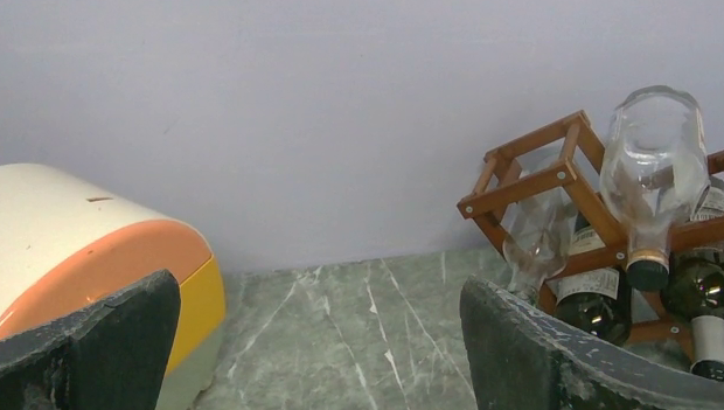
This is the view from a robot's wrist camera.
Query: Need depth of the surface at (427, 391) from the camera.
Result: I'd say 54.3 centimetres.
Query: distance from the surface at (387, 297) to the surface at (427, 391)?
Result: It comes to 14.3 centimetres.
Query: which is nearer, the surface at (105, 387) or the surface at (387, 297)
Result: The surface at (105, 387) is closer to the camera.
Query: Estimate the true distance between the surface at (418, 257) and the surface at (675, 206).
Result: approx 33.8 centimetres
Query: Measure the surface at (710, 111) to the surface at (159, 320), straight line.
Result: Straight line: 79.3 centimetres.
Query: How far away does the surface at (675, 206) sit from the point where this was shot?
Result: 45.1 centimetres, roughly.
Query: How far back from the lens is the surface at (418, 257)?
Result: It's about 71.7 centimetres away.
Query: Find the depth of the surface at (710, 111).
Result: The depth is 70.3 centimetres.
